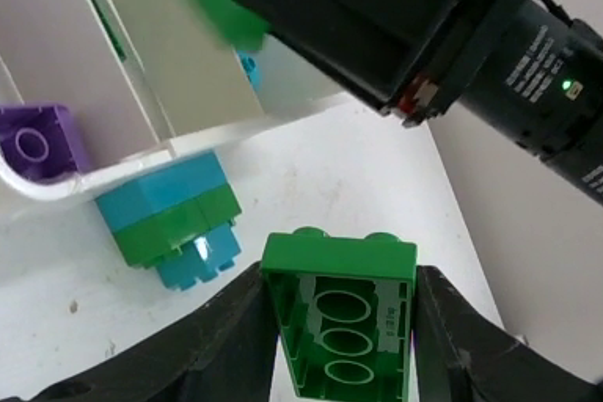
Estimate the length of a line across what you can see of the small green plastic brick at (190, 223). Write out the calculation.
Physical size ≈ 6.7 cm
Edge pixels: (123, 254), (237, 203)
Size in pixels = √((237 - 123)² + (254 - 203)²) = 125 px
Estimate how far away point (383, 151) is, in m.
0.632
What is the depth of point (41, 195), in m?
0.174
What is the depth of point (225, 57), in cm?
32.9
